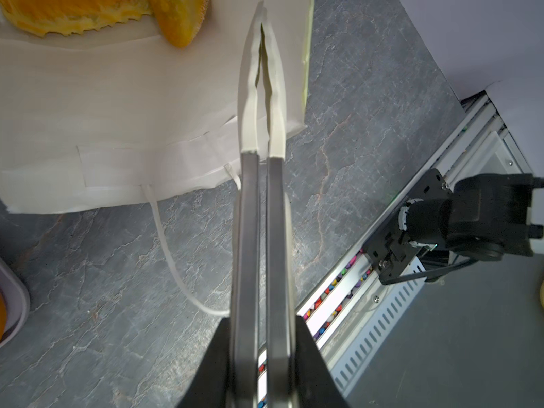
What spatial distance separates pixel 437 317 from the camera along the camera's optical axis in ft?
1.28

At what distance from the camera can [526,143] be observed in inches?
19.70

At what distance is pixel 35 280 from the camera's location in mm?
216

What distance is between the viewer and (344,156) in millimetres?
355

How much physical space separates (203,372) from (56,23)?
320mm

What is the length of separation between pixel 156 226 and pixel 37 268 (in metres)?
0.12

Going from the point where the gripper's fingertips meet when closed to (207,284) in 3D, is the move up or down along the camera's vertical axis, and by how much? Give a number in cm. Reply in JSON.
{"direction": "down", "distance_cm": 4.1}

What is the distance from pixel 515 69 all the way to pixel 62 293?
74.9cm

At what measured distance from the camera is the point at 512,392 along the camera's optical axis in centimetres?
43.2

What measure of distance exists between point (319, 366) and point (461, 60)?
603 mm

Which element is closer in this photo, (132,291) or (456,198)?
(132,291)

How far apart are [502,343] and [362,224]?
0.35 metres

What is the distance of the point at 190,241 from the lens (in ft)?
0.89

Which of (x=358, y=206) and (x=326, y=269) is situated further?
(x=358, y=206)

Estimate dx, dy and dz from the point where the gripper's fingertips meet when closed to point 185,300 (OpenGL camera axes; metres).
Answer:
(-0.095, -0.055, -0.169)

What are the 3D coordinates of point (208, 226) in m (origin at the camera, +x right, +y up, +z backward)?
(-0.079, -0.026, -0.278)

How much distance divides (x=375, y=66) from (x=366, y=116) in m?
0.09

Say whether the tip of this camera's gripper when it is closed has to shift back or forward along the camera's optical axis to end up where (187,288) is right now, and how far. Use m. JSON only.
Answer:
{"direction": "forward", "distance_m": 0.169}

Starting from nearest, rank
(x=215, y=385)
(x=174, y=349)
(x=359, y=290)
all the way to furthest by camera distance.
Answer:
(x=215, y=385), (x=174, y=349), (x=359, y=290)

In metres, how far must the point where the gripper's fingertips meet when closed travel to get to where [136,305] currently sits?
0.21

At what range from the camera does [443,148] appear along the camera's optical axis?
0.43 metres

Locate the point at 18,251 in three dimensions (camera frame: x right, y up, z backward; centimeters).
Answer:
(-25.3, -4.4, -21.3)

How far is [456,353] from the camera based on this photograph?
1.304 ft

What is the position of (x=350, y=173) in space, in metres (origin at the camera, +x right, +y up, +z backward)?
(0.118, 0.044, -0.357)

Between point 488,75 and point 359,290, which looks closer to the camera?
point 359,290

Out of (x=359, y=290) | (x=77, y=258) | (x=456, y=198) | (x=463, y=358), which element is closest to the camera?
(x=77, y=258)

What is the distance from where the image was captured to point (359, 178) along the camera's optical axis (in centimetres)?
36.2
